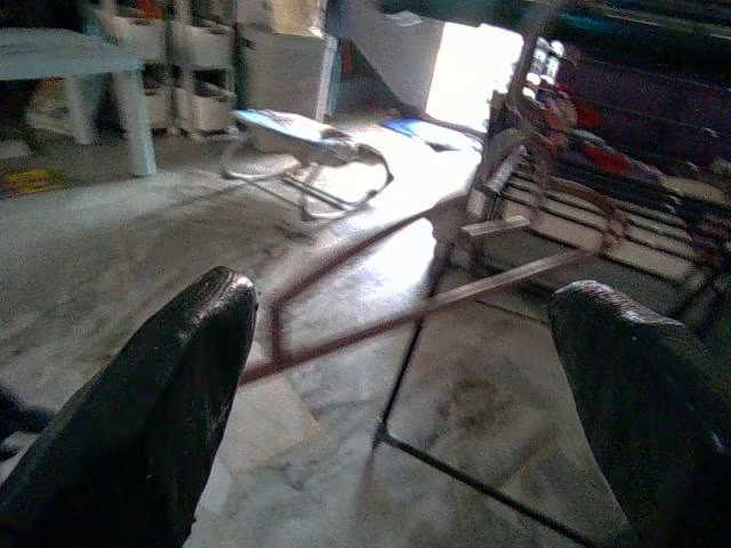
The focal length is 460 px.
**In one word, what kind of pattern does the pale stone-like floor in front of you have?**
Marbled

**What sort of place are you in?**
You are in a dim, cluttered indoor room with bright light coming in at the back.

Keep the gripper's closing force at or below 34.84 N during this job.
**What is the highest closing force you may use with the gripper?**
The highest closing force you may use is 34.84 N.

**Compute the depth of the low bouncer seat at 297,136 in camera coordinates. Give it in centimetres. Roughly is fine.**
Approximately 147 centimeters.

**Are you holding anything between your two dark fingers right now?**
No, nothing is gripped between them.

